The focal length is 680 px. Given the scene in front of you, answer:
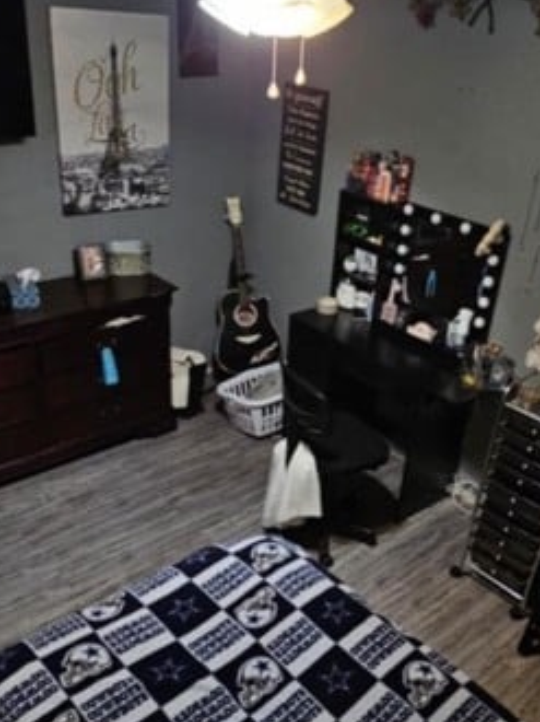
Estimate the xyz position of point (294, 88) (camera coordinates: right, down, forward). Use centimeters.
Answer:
(13, -137, 357)

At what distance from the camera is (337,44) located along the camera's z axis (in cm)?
333

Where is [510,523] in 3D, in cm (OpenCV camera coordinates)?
(91, 62, 252)

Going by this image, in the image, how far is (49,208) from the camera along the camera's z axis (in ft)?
10.9

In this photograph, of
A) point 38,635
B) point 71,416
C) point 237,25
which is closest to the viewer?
point 237,25

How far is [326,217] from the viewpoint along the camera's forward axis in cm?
362

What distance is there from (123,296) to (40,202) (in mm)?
591

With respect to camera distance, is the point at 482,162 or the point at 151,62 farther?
the point at 151,62

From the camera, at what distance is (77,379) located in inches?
127

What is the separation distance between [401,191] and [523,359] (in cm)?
95

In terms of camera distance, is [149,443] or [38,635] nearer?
[38,635]

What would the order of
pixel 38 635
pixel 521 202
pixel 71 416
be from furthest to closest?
pixel 71 416 > pixel 521 202 > pixel 38 635

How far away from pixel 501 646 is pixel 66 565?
1.72 metres

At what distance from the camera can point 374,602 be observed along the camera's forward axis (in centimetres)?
263

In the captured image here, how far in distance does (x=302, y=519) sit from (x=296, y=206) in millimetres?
1745

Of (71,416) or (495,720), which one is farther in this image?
(71,416)

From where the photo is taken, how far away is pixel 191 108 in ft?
11.9

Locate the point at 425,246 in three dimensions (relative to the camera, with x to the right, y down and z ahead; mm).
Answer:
(707, -506, 3108)

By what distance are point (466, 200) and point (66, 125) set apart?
6.09 ft

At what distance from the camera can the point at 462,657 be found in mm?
2404

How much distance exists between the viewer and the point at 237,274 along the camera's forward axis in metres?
4.05

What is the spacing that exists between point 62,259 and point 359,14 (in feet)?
5.94

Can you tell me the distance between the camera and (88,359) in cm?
323
